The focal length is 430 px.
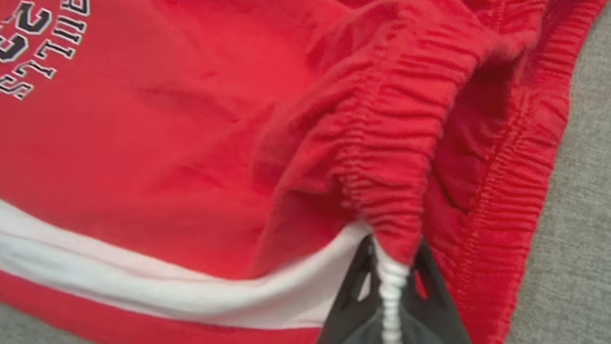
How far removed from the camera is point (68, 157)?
0.164 metres

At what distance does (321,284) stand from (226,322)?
0.099ft

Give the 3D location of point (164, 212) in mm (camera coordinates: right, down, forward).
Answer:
(-43, 13, 139)

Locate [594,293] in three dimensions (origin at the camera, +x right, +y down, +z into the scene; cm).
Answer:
(7.3, 3.0, 9.5)

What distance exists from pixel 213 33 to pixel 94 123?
5.6 cm

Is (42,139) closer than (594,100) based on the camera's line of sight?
No

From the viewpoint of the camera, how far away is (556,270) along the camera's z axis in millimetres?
101

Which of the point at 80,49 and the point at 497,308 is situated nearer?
the point at 497,308

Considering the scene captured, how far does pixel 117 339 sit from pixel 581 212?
0.452 feet

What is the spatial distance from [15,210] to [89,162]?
0.096 ft

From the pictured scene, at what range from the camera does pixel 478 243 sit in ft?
0.351

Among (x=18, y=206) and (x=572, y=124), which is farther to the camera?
(x=18, y=206)

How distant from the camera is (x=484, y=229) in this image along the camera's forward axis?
0.355 ft

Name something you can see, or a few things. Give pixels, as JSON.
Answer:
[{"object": "cloth", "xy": [377, 161]}]

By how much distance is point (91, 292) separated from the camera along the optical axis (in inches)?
5.37

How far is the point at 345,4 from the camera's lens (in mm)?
168

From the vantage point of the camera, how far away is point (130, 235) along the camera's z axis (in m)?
0.142

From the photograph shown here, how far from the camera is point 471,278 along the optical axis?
0.103 m
